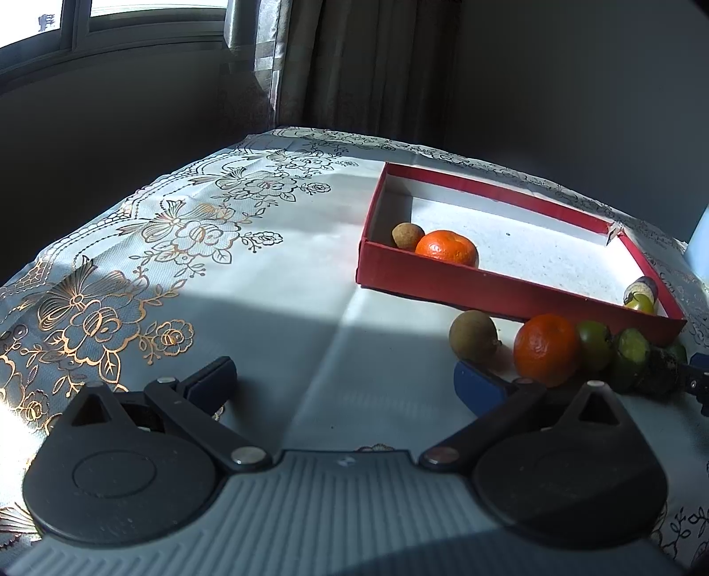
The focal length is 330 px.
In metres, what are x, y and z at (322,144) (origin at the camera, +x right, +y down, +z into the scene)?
(-0.038, -0.223, 0.505)

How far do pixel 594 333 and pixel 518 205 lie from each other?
8.99 inches

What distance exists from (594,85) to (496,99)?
0.44 m

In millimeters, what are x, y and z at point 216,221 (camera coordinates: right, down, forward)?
(-117, -55, 279)

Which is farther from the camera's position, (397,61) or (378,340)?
(397,61)

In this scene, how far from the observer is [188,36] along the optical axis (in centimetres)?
54.0

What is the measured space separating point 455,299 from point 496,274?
0.03m

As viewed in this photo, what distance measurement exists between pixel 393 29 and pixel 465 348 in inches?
36.84

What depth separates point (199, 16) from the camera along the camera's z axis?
527 mm

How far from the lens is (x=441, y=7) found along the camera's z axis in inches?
34.52

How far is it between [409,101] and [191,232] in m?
1.08

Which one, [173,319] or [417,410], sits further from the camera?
[173,319]

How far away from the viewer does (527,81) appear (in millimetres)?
974

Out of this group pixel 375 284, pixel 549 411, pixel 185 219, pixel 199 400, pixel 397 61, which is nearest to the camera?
pixel 549 411

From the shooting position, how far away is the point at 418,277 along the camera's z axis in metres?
0.21

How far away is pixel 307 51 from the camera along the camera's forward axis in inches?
23.44

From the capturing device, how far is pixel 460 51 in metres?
1.04

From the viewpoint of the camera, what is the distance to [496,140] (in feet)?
3.79

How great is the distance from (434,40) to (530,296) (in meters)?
1.18

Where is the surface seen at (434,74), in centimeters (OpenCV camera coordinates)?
(33.8, -79.6, 105.4)

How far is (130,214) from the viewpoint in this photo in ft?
0.93

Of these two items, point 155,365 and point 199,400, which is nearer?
point 199,400

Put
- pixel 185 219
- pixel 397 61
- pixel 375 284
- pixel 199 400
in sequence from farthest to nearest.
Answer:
pixel 397 61 → pixel 185 219 → pixel 375 284 → pixel 199 400
